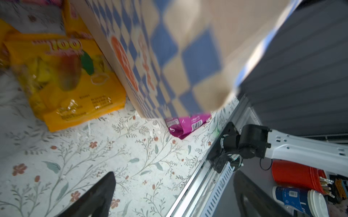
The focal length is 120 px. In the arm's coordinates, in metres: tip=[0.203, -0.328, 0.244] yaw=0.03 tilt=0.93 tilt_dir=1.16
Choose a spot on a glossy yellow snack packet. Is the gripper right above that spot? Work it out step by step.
Glossy yellow snack packet: pixel (71, 79)
Where the gripper would land: (123, 163)
Error right in the image: about -0.112 m
Error up in the image: about 0.130 m
Image right, in the arm's axes = (cos(yaw), sin(yaw)) = (cos(0.03), sin(0.03)) = (1.000, 0.030)
Image up, in the arm's axes = (-sin(yaw), cos(yaw)) = (-0.030, 1.000)
Move = error right * image right + error up * image up = -0.112 * (1.000, 0.030) + 0.130 * (-0.030, 1.000) = (-0.116, 0.127) m
New position = tip + move = (0.203, -0.328) + (-0.116, 0.127) = (0.087, -0.201) m
Length of the move = sqrt((-0.116)^2 + 0.127^2) = 0.172 m
Lined up (within 0.02 m)? 0.172 >= 0.02, so no
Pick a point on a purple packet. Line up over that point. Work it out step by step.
Purple packet: pixel (186, 124)
Where the gripper would land: (123, 163)
Error right in the image: about 0.137 m
Error up in the image: about 0.089 m
Image right, in the arm's axes = (cos(yaw), sin(yaw)) = (cos(0.03), sin(0.03)) = (1.000, 0.030)
Image up, in the arm's axes = (-sin(yaw), cos(yaw)) = (-0.030, 1.000)
Move = error right * image right + error up * image up = 0.137 * (1.000, 0.030) + 0.089 * (-0.030, 1.000) = (0.134, 0.093) m
New position = tip + move = (0.203, -0.328) + (0.134, 0.093) = (0.337, -0.235) m
Length of the move = sqrt(0.134^2 + 0.093^2) = 0.163 m
Lined up before moving (within 0.02 m)? 0.163 >= 0.02, so no
